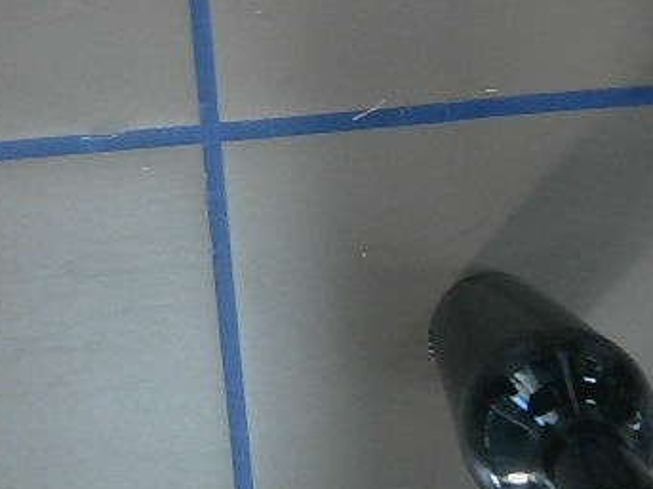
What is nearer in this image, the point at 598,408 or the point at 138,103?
the point at 598,408

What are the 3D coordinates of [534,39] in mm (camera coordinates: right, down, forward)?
(106, -105, 444)

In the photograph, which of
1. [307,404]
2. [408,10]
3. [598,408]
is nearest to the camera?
[598,408]

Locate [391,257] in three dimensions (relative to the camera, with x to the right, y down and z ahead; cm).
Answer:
(3.4, 0.7, 46.1)

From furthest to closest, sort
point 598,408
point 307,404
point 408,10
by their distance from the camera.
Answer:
1. point 307,404
2. point 408,10
3. point 598,408

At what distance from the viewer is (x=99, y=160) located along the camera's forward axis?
456 millimetres

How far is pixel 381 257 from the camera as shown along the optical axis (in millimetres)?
461

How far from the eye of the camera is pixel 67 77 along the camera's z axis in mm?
450

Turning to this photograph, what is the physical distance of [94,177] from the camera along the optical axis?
457 mm

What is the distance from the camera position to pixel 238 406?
472 mm

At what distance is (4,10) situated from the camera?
0.446m

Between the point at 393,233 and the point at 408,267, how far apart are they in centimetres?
2.0

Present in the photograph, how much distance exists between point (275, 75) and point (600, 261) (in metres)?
0.196

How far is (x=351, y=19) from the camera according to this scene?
44.5cm

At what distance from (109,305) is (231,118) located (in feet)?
0.383

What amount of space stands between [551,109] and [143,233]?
22.0 cm

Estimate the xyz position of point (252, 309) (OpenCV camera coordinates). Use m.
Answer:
(-0.039, 0.034, 0.465)

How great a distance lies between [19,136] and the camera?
1.491 feet

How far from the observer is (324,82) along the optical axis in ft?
1.473

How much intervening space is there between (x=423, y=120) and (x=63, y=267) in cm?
20.1

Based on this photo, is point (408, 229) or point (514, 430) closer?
point (514, 430)

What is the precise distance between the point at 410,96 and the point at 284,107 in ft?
0.212

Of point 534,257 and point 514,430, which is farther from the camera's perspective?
point 534,257
